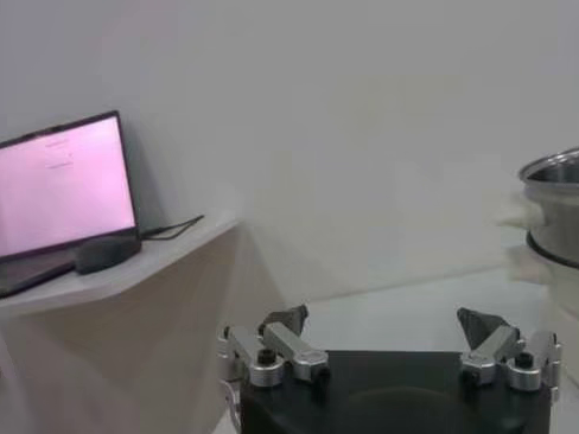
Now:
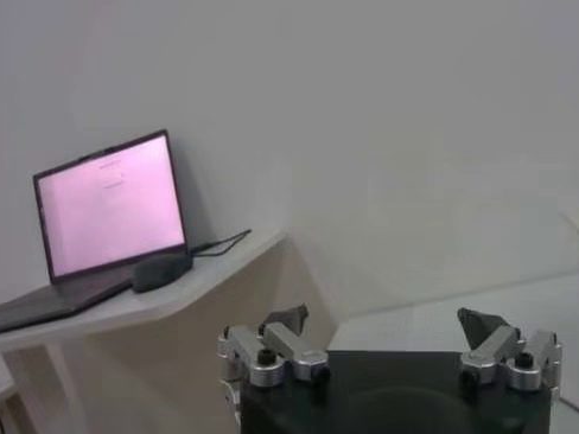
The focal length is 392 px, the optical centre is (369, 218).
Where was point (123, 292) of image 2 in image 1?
[66, 273]
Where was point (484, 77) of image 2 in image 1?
[434, 76]
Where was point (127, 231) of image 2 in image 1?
[74, 213]
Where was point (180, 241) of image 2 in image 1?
[131, 224]
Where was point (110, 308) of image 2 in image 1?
[51, 289]
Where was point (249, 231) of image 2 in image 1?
[202, 217]
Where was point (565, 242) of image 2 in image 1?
[504, 236]
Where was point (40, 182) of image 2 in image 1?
out of view
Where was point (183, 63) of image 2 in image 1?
[137, 44]
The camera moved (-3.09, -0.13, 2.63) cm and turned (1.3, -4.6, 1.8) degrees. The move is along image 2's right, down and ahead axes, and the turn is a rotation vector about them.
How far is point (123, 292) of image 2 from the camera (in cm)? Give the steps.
In image 1: (66, 273)
Lens distortion: small
Without the rotation = (66, 273) rotated by (-1.3, 4.6, -1.8) degrees = (114, 287)
Parallax in x = 114 - 123 = -9 px, too small to triangulate
Estimated depth ≈ 57.5 cm
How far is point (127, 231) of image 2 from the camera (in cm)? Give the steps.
In image 1: (74, 213)
Lens distortion: small
Without the rotation = (74, 213) rotated by (-1.3, 4.6, -1.8) degrees = (121, 230)
Parallax in x = 121 - 127 = -6 px, too small to triangulate
Estimated depth ≈ 77.5 cm
